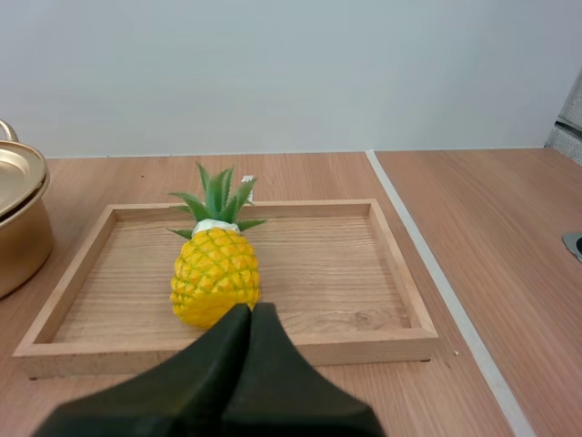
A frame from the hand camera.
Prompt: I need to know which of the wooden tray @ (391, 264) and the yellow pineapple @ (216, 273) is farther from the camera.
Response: The wooden tray.

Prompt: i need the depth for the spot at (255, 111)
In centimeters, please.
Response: About 44.1cm.

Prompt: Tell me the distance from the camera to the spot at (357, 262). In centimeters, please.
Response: About 29.8cm.

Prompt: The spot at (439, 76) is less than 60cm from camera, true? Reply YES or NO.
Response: YES.

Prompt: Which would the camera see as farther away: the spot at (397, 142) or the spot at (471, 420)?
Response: The spot at (397, 142).

